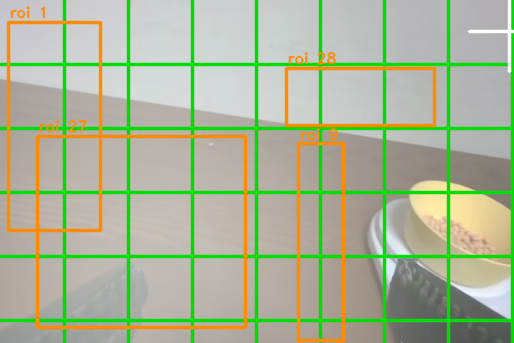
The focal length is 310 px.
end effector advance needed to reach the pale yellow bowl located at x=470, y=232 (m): 0.206
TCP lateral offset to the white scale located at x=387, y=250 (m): 0.120 to the right
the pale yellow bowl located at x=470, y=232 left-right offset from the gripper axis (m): 0.222 to the right
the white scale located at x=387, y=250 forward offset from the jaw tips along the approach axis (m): 0.178
